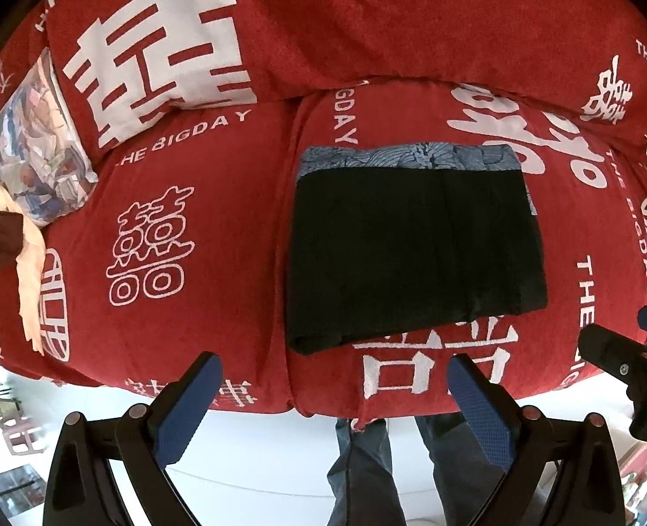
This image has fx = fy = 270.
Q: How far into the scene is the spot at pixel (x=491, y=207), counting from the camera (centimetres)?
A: Around 24.2 centimetres.
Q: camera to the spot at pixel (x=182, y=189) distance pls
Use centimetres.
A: 38.0 centimetres.
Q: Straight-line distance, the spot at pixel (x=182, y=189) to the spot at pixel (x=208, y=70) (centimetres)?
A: Straight line: 20.2 centimetres.
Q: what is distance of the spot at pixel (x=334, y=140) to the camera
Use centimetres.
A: Roughly 38.0 centimetres.
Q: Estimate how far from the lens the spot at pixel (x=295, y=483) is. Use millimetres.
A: Around 726 millimetres.
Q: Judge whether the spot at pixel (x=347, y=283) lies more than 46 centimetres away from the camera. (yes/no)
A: no
